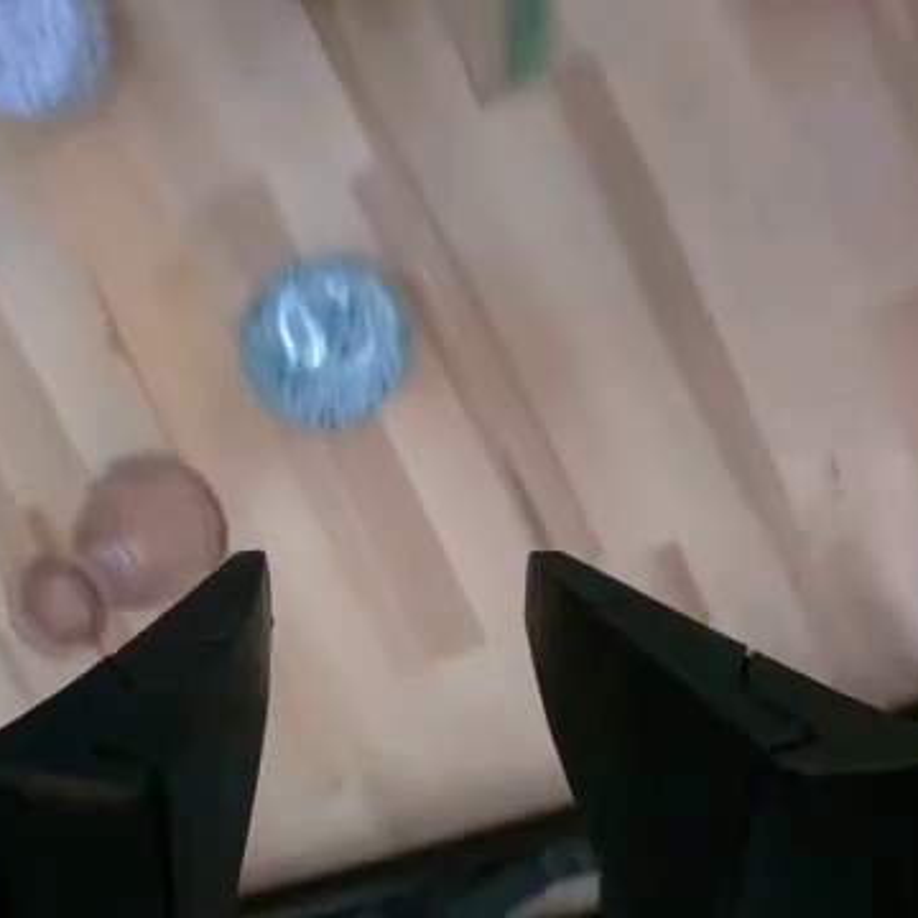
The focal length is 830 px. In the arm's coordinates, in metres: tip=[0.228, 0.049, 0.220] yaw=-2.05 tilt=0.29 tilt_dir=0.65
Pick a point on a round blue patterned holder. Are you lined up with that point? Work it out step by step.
Round blue patterned holder: pixel (327, 332)
Where the gripper would land: (520, 372)
Gap right in the image ≈ -0.066 m
Gap up in the image ≈ 0.018 m
Image right, in the arm's axes = (cos(yaw), sin(yaw)) = (cos(-2.05), sin(-2.05)) = (-0.461, -0.887)
Image up, in the arm's axes = (-sin(yaw), cos(yaw)) = (0.887, -0.461)
Move = gap right × image right + gap up × image up = -0.066 × (-0.461, -0.887) + 0.018 × (0.887, -0.461) = (0.046, 0.050) m
Target = tip + move = (0.228, 0.049) + (0.046, 0.050) = (0.274, 0.099) m
Length of the move = √(0.046² + 0.050²) = 0.068 m
Lined up (within 0.02 m)? 0.068 ≥ 0.02, so no
